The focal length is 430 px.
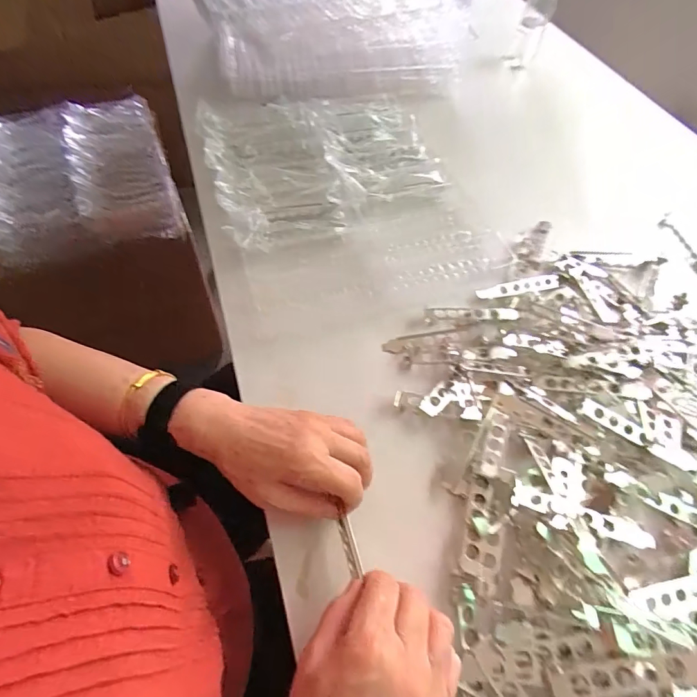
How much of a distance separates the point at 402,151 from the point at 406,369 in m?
0.368

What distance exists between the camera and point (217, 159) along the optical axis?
1.971ft

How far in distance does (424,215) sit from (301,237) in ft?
0.598

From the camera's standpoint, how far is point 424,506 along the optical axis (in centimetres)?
39.8

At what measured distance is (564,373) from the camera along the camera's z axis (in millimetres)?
474

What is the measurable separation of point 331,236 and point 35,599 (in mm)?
464

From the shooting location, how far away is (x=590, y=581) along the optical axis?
34.7 cm

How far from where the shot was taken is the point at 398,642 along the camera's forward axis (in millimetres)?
268

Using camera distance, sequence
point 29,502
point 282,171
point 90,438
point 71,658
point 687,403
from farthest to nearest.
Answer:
point 282,171, point 687,403, point 90,438, point 29,502, point 71,658

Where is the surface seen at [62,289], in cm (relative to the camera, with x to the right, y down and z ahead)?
(-53.9, -11.1, 81.0)

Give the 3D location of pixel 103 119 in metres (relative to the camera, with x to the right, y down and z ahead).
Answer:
(-0.536, -0.502, 0.942)

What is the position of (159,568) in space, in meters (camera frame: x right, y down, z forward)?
(-0.119, 0.138, 0.270)

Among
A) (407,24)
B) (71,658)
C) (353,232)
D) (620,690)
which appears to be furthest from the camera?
(407,24)

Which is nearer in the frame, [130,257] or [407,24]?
[407,24]

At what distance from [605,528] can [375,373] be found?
25.6 centimetres

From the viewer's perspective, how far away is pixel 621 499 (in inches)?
15.27

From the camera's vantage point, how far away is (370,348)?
19.64 inches

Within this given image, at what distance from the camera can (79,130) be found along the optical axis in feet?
3.049

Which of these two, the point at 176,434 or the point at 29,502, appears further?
the point at 176,434

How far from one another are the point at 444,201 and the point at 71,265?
684mm

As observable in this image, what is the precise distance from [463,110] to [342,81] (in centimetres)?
26.1

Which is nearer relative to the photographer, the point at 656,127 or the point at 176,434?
the point at 176,434

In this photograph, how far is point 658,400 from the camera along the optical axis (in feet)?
1.486
